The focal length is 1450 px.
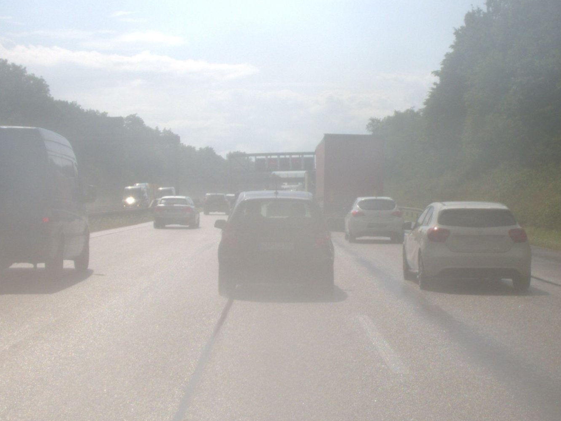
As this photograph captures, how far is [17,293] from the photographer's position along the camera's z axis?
2157 cm

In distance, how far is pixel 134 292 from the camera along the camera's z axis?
22031mm

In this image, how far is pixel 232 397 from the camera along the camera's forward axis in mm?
10742

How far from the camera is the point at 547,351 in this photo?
46.2ft

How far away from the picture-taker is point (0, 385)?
11.3 meters

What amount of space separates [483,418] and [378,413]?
726 mm

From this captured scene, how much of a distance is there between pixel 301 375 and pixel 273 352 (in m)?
1.95

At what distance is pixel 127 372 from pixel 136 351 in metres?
1.65

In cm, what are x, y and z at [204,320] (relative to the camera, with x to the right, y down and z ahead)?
(-92, 131, 1735)

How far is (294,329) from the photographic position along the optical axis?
16.3m

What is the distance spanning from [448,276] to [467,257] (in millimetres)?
426

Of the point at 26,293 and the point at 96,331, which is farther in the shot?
the point at 26,293

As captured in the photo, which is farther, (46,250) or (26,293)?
(46,250)

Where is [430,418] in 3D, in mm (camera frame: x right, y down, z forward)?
(1033, 1426, 9972)

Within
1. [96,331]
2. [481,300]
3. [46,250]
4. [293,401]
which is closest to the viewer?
[293,401]

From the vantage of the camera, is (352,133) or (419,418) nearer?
(419,418)

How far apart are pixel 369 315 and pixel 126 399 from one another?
7.56 meters

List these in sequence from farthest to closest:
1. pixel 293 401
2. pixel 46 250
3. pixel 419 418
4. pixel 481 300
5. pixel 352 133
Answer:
pixel 352 133 > pixel 46 250 > pixel 481 300 > pixel 293 401 > pixel 419 418

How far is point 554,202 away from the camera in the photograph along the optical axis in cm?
6251

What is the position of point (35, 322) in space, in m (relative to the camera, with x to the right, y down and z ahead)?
(-2.87, 1.30, 16.92)

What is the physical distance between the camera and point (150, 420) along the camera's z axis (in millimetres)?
9801

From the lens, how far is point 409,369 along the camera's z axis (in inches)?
496

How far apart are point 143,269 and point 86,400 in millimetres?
17642
